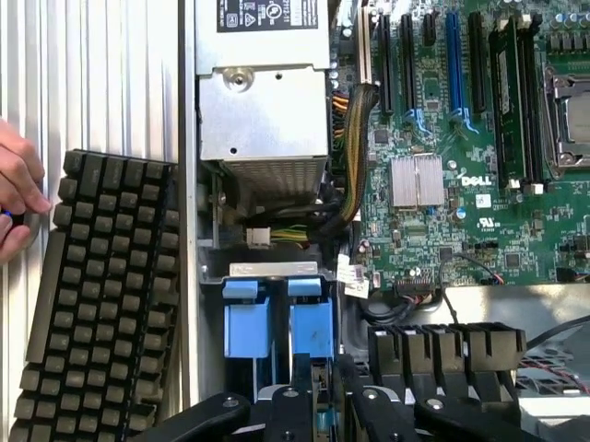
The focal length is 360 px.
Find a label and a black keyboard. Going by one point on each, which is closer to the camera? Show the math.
Label: at (238, 16), depth ≈ 18.1 cm
Black keyboard: at (99, 349), depth ≈ 31.0 cm
Depths: 18.1 < 31.0
Closer: label
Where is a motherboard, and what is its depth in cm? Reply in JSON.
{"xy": [477, 161], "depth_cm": 32.5}
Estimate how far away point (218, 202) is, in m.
0.206
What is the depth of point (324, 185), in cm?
29.1
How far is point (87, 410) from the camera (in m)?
0.310
